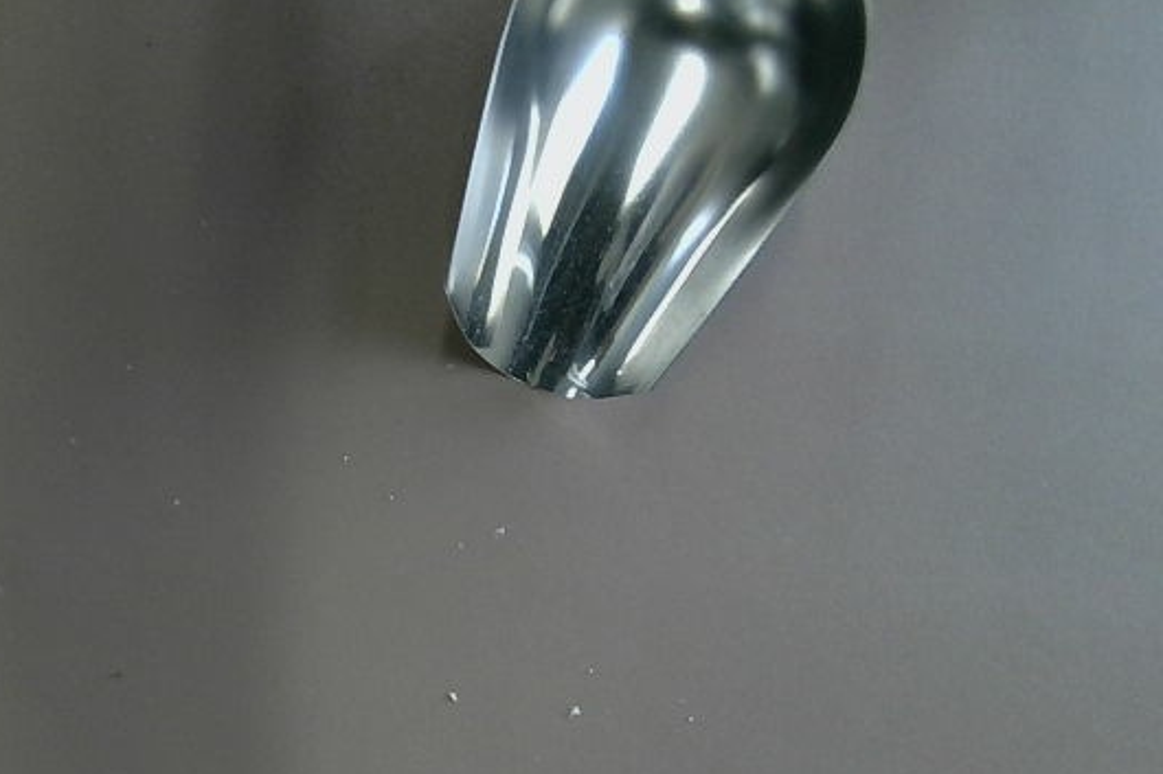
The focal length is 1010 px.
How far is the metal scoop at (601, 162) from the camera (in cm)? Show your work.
Physical span ~ 9.0 cm
Endpoints: (478, 136), (789, 203)
Apparent span = sqrt((789 - 478)**2 + (203 - 136)**2) = 318 px
Distance = focal length * physical span / apparent span = 1010 * 9.0 / 318 = 28.6 cm
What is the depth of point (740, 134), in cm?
28.6
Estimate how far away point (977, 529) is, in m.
0.326
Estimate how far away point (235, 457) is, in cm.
31.4
